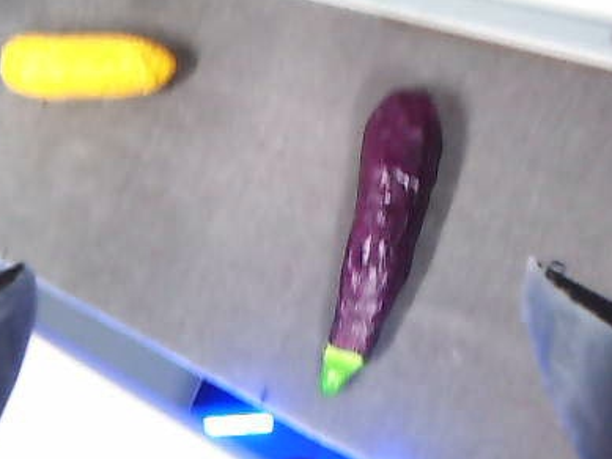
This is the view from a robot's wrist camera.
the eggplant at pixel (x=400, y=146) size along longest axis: 5.8 inches
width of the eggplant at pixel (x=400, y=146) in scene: 1.4 inches
